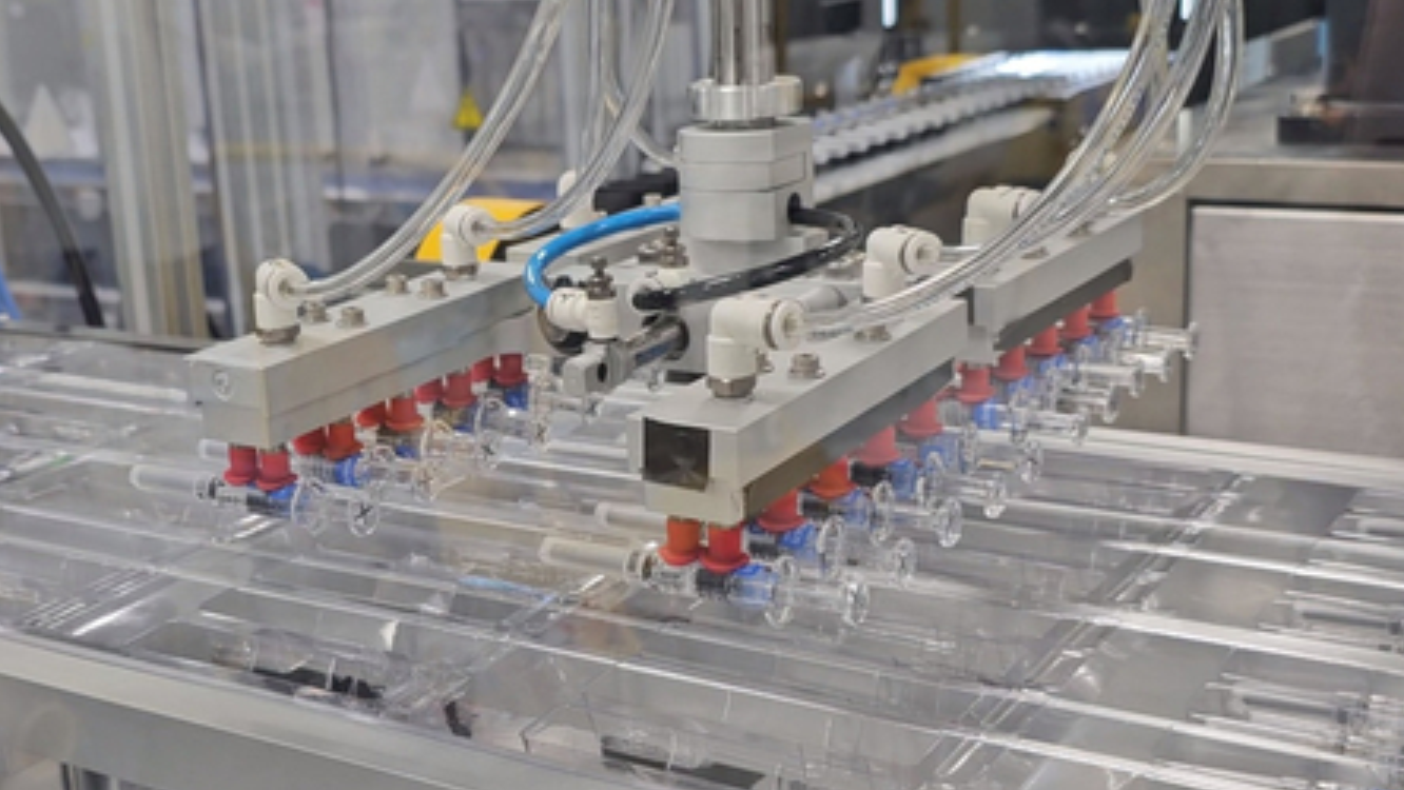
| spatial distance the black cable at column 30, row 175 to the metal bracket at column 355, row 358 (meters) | 0.9 |
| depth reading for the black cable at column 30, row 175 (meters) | 1.8 |
